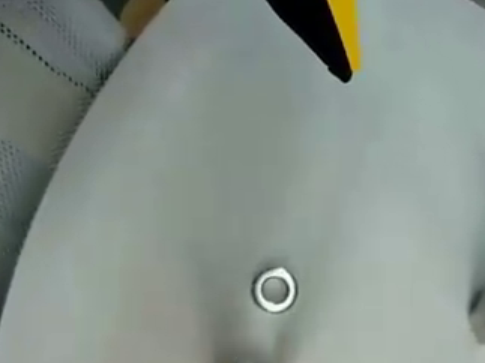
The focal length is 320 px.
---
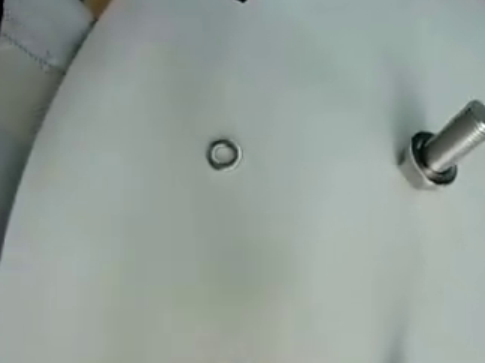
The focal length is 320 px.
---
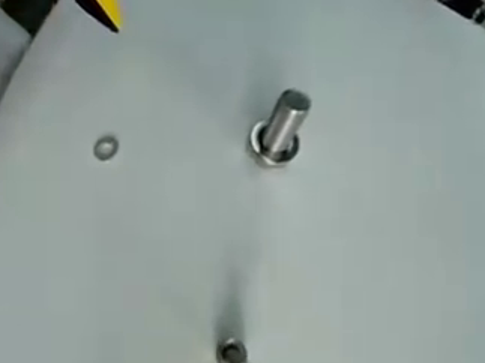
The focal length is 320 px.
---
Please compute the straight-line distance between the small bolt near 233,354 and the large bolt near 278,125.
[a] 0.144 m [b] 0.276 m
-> a
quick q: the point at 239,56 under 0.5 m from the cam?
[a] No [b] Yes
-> b
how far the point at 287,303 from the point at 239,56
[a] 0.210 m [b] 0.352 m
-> a
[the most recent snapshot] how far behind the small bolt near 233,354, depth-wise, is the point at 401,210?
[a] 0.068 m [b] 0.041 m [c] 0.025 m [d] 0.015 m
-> a
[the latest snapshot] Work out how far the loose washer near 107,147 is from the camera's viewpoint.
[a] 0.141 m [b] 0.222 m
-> b
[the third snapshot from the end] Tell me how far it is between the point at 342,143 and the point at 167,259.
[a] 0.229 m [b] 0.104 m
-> b
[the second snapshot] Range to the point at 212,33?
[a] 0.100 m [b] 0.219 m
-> b
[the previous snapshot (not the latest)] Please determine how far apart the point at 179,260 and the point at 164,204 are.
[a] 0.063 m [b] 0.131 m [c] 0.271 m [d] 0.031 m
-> d
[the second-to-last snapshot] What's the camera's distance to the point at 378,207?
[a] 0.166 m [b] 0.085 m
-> a
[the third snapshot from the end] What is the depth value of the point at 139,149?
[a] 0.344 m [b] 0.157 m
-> b
